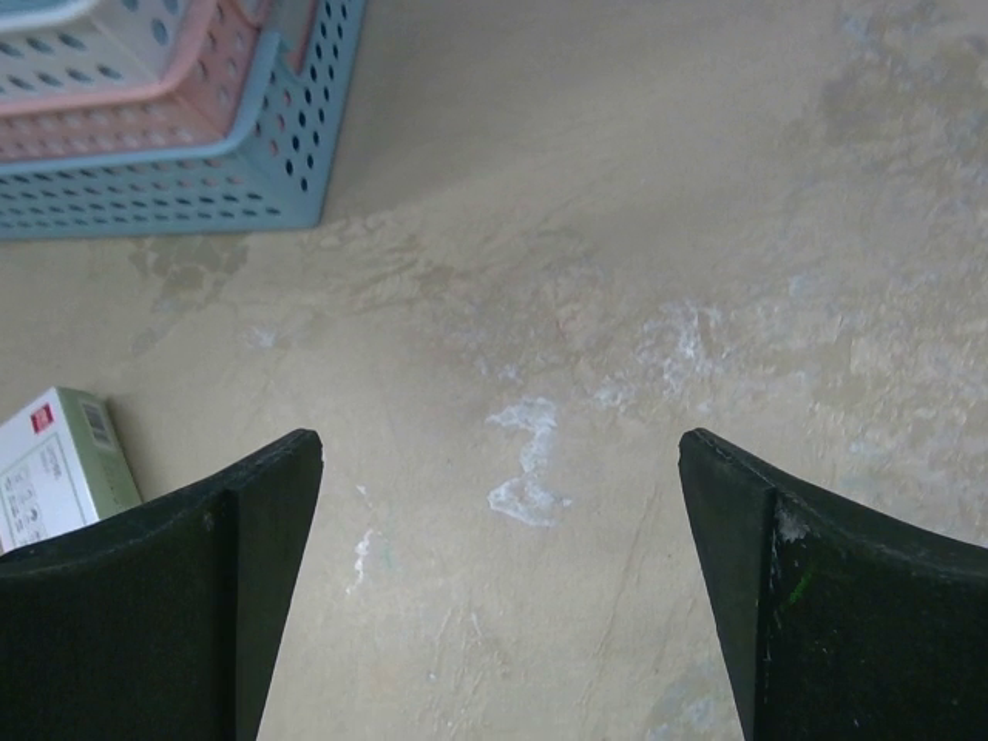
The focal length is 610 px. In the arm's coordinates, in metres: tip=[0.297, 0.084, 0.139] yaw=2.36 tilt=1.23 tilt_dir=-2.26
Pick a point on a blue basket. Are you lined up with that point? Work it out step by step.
Blue basket: pixel (258, 181)
Where the gripper would land if lowered vertically: (579, 504)
Offset right in the image ≈ -0.137 m
Offset up in the image ≈ 0.150 m
Image right, in the arm's axes = (cos(yaw), sin(yaw)) = (cos(2.36), sin(2.36)) = (-0.710, 0.704)
Image up, in the arm's axes = (-sin(yaw), cos(yaw)) = (-0.704, -0.710)
Move = offset right × image right + offset up × image up = -0.137 × (-0.710, 0.704) + 0.150 × (-0.704, -0.710) = (-0.008, -0.203) m
New position = tip + move = (0.297, 0.084) + (-0.008, -0.203) = (0.289, -0.119) m
Length of the move = √((-0.008)² + (-0.203)²) = 0.203 m
Lined up (within 0.02 m)? 0.203 ≥ 0.02, so no
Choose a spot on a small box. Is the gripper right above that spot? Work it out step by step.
Small box: pixel (67, 479)
Where the gripper would land if lowered vertically: (579, 504)
Offset right in the image ≈ -0.245 m
Offset up in the image ≈ 0.016 m
Image right, in the arm's axes = (cos(yaw), sin(yaw)) = (cos(2.36), sin(2.36)) = (-0.710, 0.704)
Image up, in the arm's axes = (-sin(yaw), cos(yaw)) = (-0.704, -0.710)
Move = offset right × image right + offset up × image up = -0.245 × (-0.710, 0.704) + 0.016 × (-0.704, -0.710) = (0.163, -0.184) m
New position = tip + move = (0.297, 0.084) + (0.163, -0.184) = (0.460, -0.100) m
Length of the move = √(0.163² + (-0.184)²) = 0.246 m
Lined up (within 0.02 m)? 0.246 ≥ 0.02, so no
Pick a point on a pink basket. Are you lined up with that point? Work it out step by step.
Pink basket: pixel (187, 108)
Where the gripper would land if lowered vertically: (579, 504)
Offset right in the image ≈ -0.132 m
Offset up in the image ≈ 0.146 m
Image right, in the arm's axes = (cos(yaw), sin(yaw)) = (cos(2.36), sin(2.36)) = (-0.710, 0.704)
Image up, in the arm's axes = (-sin(yaw), cos(yaw)) = (-0.704, -0.710)
Move = offset right × image right + offset up × image up = -0.132 × (-0.710, 0.704) + 0.146 × (-0.704, -0.710) = (-0.009, -0.197) m
New position = tip + move = (0.297, 0.084) + (-0.009, -0.197) = (0.288, -0.113) m
Length of the move = √((-0.009)² + (-0.197)²) = 0.197 m
Lined up (within 0.02 m)? 0.197 ≥ 0.02, so no
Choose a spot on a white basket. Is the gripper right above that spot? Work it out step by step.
White basket: pixel (73, 47)
Where the gripper would land if lowered vertically: (579, 504)
Offset right in the image ≈ -0.149 m
Offset up in the image ≈ 0.146 m
Image right, in the arm's axes = (cos(yaw), sin(yaw)) = (cos(2.36), sin(2.36)) = (-0.710, 0.704)
Image up, in the arm's axes = (-sin(yaw), cos(yaw)) = (-0.704, -0.710)
Move = offset right × image right + offset up × image up = -0.149 × (-0.710, 0.704) + 0.146 × (-0.704, -0.710) = (0.003, -0.209) m
New position = tip + move = (0.297, 0.084) + (0.003, -0.209) = (0.300, -0.125) m
Length of the move = √(0.003² + (-0.209)²) = 0.209 m
Lined up (within 0.02 m)? 0.209 ≥ 0.02, so no
